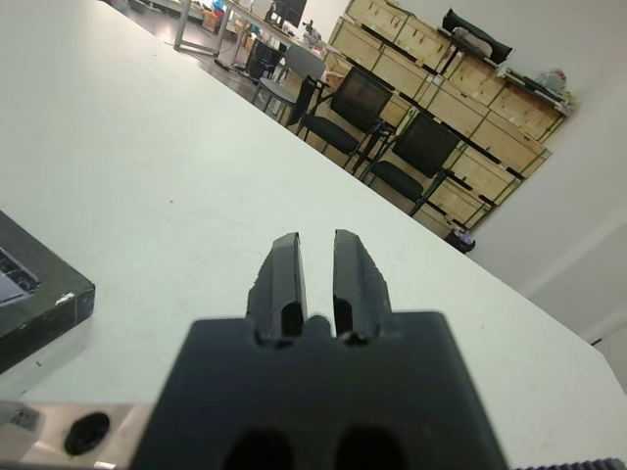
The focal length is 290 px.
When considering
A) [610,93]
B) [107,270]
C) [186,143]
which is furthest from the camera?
[610,93]

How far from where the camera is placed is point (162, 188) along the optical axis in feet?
0.942

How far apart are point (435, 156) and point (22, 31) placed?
2.653 m

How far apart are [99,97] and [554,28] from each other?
3.477 meters

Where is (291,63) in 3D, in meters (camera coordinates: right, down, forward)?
(-0.298, -1.721, 2.653)

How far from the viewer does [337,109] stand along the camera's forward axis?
2.715 meters

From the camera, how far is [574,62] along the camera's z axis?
2395mm

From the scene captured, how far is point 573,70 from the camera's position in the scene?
95.10 inches

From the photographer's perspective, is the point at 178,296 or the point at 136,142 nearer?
the point at 178,296

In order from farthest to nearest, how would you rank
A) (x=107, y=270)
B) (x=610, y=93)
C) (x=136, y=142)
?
(x=610, y=93), (x=136, y=142), (x=107, y=270)

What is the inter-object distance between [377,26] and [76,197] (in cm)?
329.4

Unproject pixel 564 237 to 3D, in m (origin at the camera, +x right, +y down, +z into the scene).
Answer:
(2.122, -0.121, 2.541)

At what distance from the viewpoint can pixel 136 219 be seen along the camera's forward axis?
0.792 feet

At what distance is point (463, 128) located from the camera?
2696mm

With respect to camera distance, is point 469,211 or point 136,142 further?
point 469,211

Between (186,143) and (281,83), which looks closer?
(186,143)

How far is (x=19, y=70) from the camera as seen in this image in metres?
0.309

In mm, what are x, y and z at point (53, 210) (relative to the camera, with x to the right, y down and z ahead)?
(-197, -30, 208)

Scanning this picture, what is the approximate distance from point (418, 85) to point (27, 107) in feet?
10.055

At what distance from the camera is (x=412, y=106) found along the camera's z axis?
9.134 feet

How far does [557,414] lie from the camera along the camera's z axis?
337 millimetres

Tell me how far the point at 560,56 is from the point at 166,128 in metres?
3.395

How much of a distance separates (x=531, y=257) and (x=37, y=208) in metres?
3.271
